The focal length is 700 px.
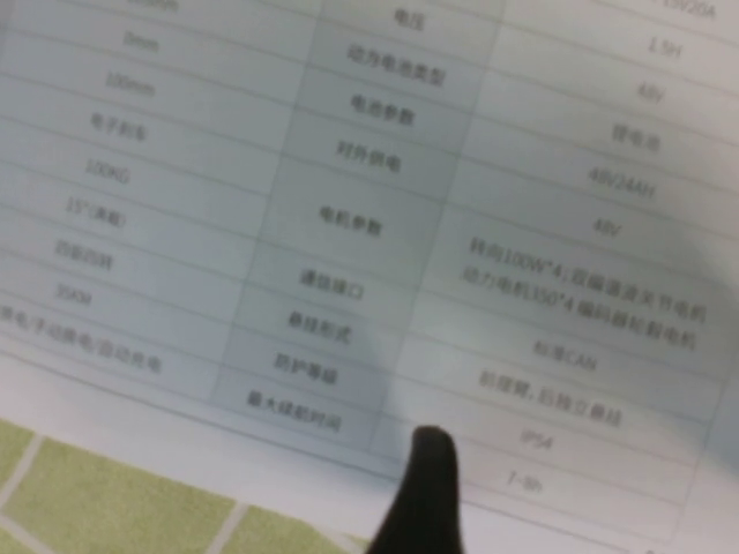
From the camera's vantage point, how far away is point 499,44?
12.2 cm

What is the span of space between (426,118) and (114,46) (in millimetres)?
59

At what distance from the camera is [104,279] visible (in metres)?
0.131

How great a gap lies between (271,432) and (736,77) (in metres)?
0.103

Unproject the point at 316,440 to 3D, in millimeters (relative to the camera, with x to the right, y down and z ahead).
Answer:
(-9, 27, 129)

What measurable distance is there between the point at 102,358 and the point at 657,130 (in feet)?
0.355

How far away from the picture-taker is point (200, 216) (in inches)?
5.04

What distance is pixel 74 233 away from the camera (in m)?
0.132

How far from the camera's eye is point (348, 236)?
0.413 ft

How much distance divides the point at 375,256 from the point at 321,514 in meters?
0.049

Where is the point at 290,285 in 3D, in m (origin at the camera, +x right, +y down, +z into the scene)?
(-0.014, -0.001, 0.127)

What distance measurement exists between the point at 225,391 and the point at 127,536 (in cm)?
4.6

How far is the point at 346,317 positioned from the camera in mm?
127

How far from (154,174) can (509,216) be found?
0.065 metres

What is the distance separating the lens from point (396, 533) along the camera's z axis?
0.280 ft

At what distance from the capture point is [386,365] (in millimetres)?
127

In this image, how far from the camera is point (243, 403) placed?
0.129m

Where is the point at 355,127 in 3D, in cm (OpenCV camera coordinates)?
(-0.2, -2.9, 12.5)
